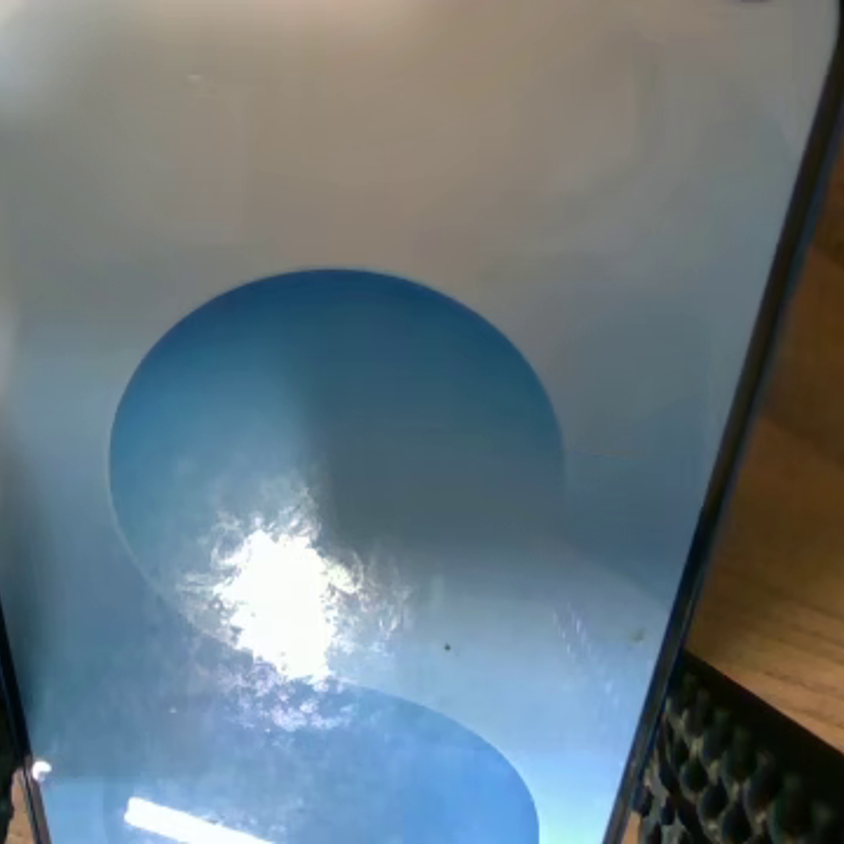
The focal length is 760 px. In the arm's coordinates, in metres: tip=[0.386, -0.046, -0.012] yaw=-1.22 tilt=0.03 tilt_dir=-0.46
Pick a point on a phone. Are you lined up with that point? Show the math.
Phone: at (357, 249)
Spot straight below the gripper: (326, 692)
Gap right in the picture ~ 0.001 m
Gap up in the picture ~ 0.056 m
Picture right, in the arm's axes = (cos(yaw), sin(yaw)) = (cos(-1.22), sin(-1.22)) = (0.344, -0.939)
Picture up, in the arm's axes = (-sin(yaw), cos(yaw)) = (0.939, 0.344)
Move = gap right * picture right + gap up * picture up = 0.001 * (0.344, -0.939) + 0.056 * (0.939, 0.344) = (0.053, 0.018) m
Target = tip + move = (0.386, -0.046) + (0.053, 0.018) = (0.439, -0.028) m
Length of the move = sqrt(0.053**2 + 0.018**2) = 0.056 m
Lined up (within 0.02 m)? 0.056 >= 0.02, so no
